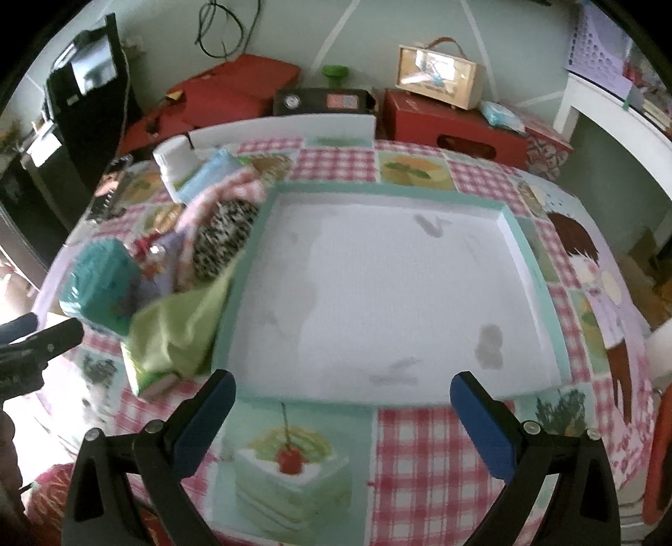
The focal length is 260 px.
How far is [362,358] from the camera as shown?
19.7cm

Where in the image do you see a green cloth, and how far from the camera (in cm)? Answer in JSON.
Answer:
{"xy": [181, 328], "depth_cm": 17.1}

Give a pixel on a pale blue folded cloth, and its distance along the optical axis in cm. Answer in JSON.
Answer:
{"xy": [208, 174], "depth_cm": 25.6}

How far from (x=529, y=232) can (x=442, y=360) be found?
0.246 meters

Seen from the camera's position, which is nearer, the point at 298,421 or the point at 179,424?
the point at 179,424

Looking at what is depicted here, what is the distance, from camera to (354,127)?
0.413 metres

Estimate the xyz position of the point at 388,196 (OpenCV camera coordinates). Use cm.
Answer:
(5.5, -11.7, 28.1)

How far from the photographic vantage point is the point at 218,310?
0.184 meters

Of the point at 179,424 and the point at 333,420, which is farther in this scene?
the point at 333,420

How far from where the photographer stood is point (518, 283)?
0.766 ft

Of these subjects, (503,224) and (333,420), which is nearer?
(333,420)

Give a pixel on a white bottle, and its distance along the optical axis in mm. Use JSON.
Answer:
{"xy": [177, 166], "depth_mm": 248}

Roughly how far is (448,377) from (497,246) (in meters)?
0.175

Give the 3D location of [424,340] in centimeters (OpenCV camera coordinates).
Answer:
(6.9, 3.6, 20.3)

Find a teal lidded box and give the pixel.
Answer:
(101, 282)

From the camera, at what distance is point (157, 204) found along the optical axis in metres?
0.321

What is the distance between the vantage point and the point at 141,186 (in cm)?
35.4

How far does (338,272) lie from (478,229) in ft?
0.601

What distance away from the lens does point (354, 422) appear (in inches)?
6.77

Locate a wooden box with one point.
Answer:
(437,80)

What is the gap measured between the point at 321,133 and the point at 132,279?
1.359 feet

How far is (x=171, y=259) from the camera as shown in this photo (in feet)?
0.641

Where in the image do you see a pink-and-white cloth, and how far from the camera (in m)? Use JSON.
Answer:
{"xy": [227, 189], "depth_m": 0.240}
